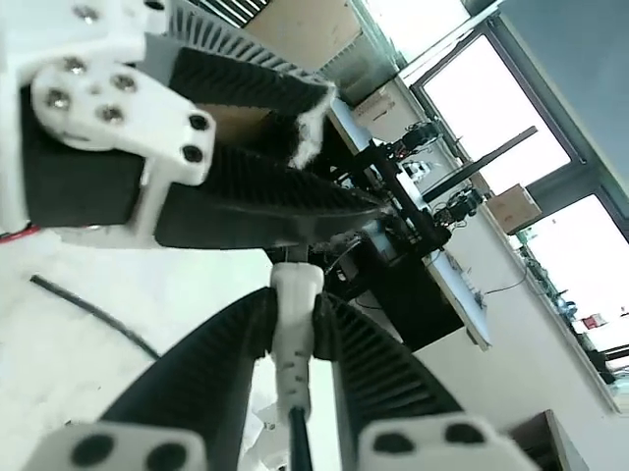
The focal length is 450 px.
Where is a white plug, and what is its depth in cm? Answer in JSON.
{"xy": [296, 318], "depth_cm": 12.2}
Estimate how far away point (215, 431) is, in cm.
8.0
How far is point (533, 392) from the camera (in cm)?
204.2
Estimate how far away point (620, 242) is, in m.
2.011
